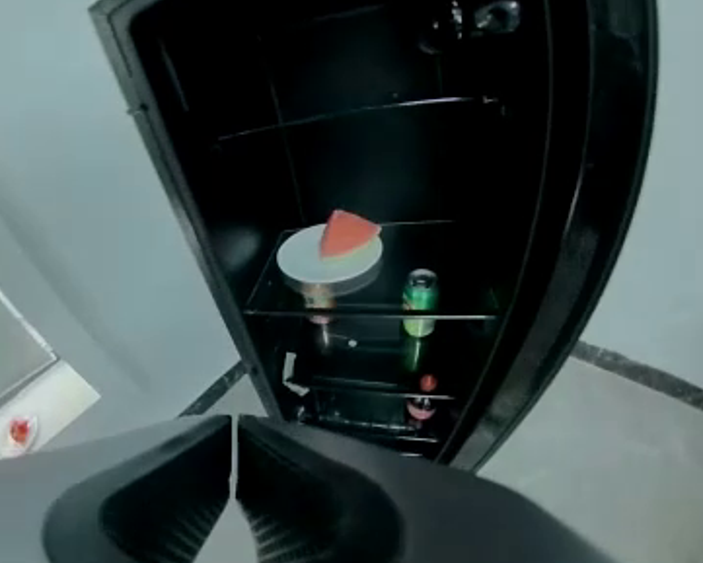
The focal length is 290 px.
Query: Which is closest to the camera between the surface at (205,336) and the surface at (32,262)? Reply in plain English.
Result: The surface at (32,262) is nearer.
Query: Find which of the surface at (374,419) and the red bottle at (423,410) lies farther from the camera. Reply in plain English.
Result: the surface at (374,419)
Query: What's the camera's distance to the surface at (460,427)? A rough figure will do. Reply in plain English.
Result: I'd estimate 47 centimetres.
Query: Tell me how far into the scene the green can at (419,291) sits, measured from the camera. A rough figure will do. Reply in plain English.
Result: The camera is 52 centimetres from the green can at (419,291).
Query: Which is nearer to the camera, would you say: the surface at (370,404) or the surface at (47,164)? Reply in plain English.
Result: I'd say the surface at (47,164).
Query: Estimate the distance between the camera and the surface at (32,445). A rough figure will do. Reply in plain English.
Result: Around 39 centimetres.
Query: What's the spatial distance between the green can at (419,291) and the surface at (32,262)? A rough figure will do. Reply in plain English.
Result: About 75 centimetres.
